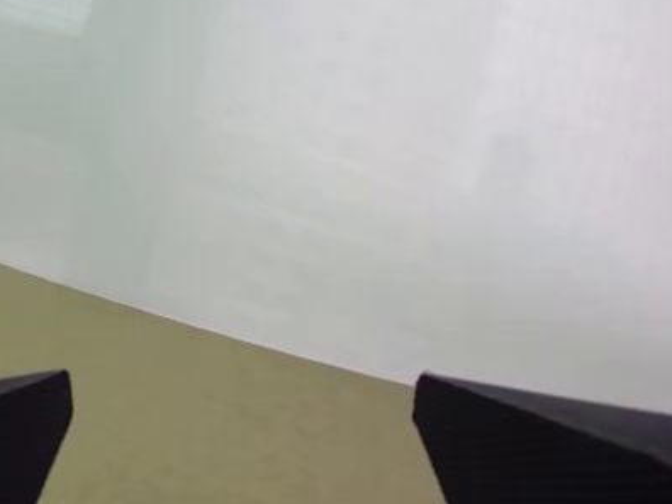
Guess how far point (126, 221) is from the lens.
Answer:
approx. 53.5 cm
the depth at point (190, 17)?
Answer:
approx. 50.6 cm
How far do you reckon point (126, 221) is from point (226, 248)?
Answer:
approx. 10.0 cm
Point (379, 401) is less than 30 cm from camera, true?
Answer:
nope
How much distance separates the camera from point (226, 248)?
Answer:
approx. 56.1 cm
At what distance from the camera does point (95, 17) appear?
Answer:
approx. 48.6 cm
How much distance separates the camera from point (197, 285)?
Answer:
approx. 56.3 cm
